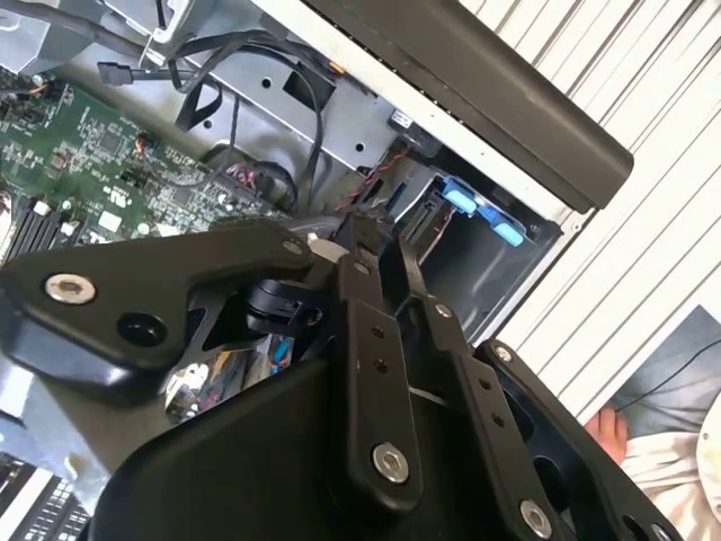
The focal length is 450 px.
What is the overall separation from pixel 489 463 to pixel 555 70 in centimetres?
36.1

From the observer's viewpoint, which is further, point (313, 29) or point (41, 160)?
point (41, 160)

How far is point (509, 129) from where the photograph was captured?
190 mm

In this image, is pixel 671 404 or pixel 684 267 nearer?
pixel 684 267

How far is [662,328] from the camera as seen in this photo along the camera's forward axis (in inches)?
17.97

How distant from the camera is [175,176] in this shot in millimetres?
324

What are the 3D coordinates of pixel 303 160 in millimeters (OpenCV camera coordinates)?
(-43, -84, 342)

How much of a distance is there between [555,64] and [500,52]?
204 mm

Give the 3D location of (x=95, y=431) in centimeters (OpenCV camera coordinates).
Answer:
(-3.7, 2.2, 6.1)

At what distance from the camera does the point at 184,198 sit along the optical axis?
1.081 feet

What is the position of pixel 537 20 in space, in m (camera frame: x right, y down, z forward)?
(0.134, -0.188, 0.332)

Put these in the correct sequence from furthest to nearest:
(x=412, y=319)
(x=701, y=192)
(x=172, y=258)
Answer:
(x=701, y=192) → (x=412, y=319) → (x=172, y=258)

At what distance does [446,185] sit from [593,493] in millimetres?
154

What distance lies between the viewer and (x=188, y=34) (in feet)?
0.656

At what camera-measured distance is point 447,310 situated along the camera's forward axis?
12.6 cm

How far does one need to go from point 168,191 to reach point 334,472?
1.013 feet

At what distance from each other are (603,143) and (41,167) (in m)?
0.352

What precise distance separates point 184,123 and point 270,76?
2.36 inches

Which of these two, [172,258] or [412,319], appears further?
[412,319]

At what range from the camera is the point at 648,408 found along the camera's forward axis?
70.8 centimetres

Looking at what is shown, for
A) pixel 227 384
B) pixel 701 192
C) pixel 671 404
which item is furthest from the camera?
pixel 671 404

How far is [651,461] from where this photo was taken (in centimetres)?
67.6

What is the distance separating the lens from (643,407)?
710 mm
